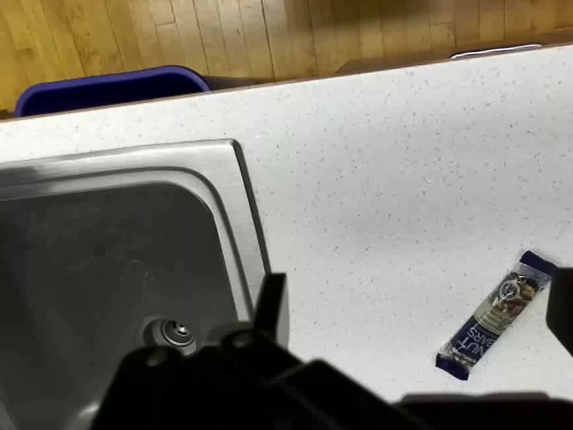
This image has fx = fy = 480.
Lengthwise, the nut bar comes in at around 15.8cm.
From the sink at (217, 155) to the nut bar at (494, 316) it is 32.0cm.
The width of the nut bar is 3.6cm.
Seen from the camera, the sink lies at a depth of 47.1cm.
